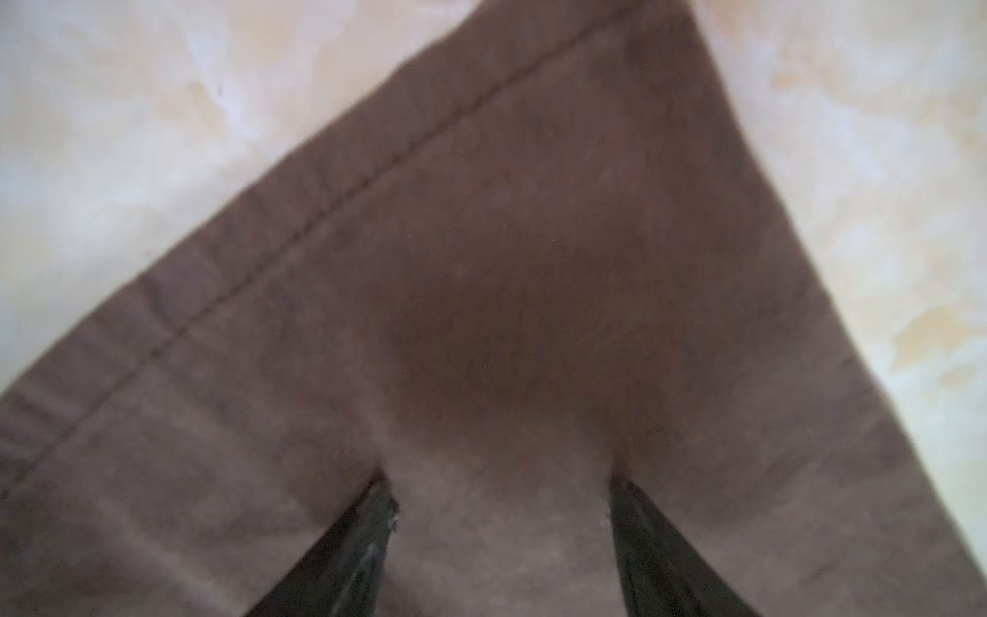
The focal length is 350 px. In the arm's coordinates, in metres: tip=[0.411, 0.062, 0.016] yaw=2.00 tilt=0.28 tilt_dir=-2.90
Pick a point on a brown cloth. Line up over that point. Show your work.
Brown cloth: at (509, 298)
Going straight down, the gripper lands at: (498, 489)
Gap right in the image ~ 0.003 m
Gap up in the image ~ 0.052 m
Image right, in the arm's axes = (cos(yaw), sin(yaw)) = (cos(2.00), sin(2.00)) = (-0.416, 0.909)
Image up, in the arm's axes = (-sin(yaw), cos(yaw)) = (-0.909, -0.416)
Move = gap right * image right + gap up * image up = 0.003 * (-0.416, 0.909) + 0.052 * (-0.909, -0.416) = (-0.049, -0.019) m
New position = tip + move = (0.411, 0.062) + (-0.049, -0.019) = (0.362, 0.043) m
Distance to move = sqrt((-0.049)**2 + (-0.019)**2) = 0.053 m
Lined up before the move (within 0.02 m)? 0.053 >= 0.02, so no
